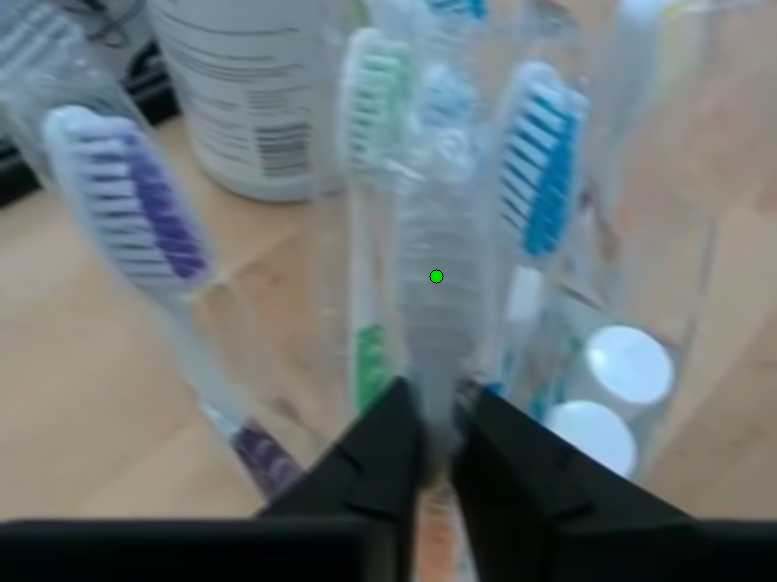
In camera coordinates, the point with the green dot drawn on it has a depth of 9 cm.
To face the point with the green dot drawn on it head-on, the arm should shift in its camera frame up.
